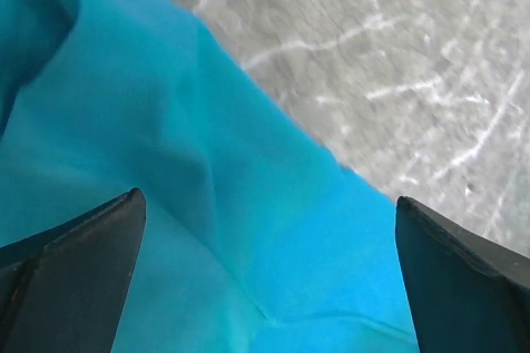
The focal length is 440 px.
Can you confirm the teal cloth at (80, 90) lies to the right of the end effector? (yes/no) no
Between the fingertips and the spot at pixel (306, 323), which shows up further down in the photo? the spot at pixel (306, 323)
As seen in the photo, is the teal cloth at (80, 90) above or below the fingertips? above
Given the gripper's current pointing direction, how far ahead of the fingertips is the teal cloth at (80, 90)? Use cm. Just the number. 3.5
